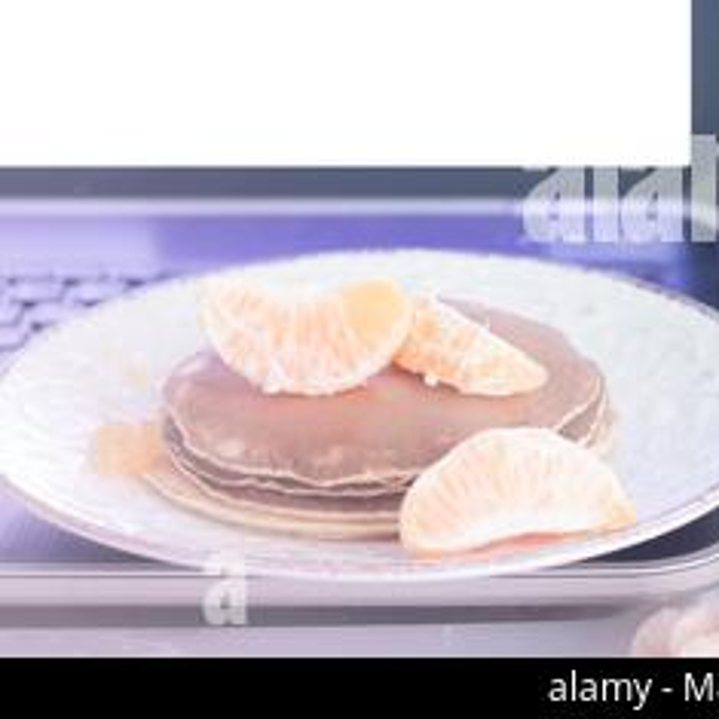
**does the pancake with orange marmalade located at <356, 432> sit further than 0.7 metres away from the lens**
yes

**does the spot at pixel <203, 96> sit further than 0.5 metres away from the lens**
yes

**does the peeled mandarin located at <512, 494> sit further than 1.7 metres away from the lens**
no

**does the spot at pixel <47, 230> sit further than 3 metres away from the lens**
no

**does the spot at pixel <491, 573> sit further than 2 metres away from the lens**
no

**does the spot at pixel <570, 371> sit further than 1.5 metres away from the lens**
no

